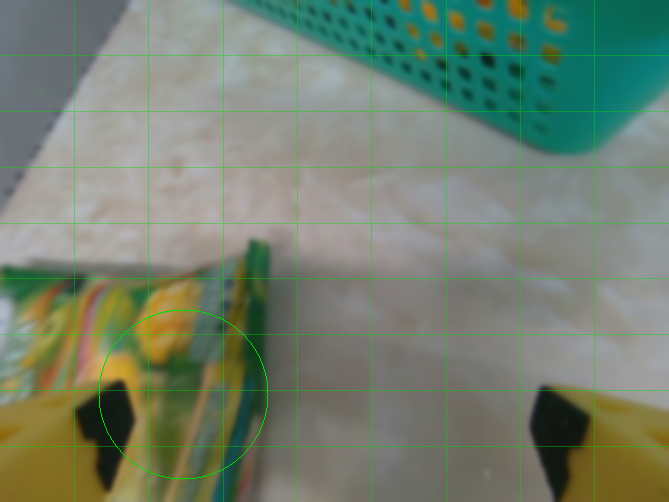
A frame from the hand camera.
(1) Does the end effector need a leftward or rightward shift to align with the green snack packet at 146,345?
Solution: Left.
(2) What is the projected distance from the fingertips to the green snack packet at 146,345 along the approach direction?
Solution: About 4.8 centimeters.
